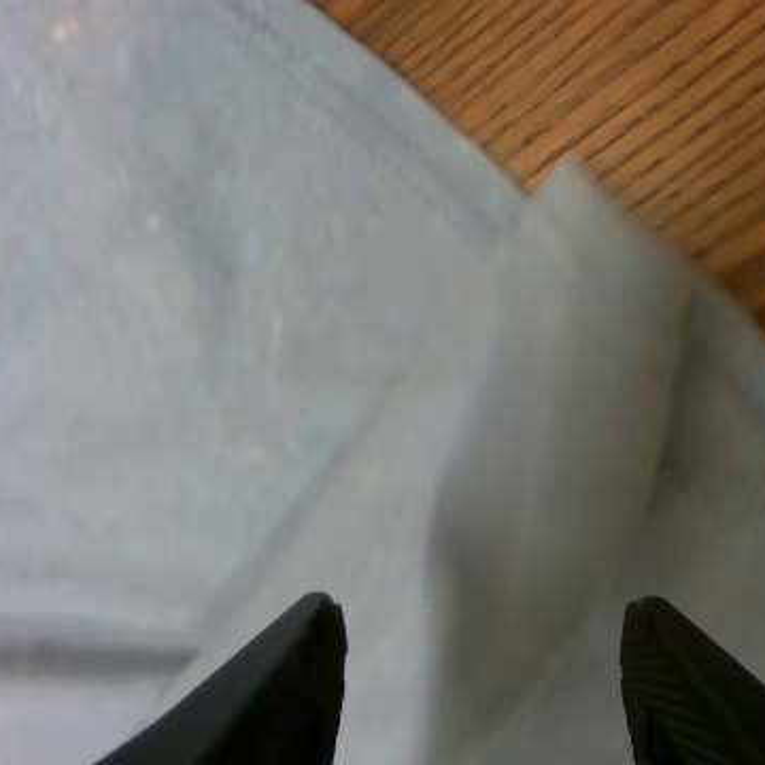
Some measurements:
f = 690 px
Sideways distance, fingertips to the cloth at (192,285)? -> The sideways correction needed to align the end effector with the cloth at (192,285) is 6.5 cm to the left.
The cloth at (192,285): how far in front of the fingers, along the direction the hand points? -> Projected onto the approach axis, the distance from the fingertips to the cloth at (192,285) comes to 7.7 cm.
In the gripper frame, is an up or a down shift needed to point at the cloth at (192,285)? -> In the gripper's frame, pointing straight at the cloth at (192,285) requires the gripper to move up.
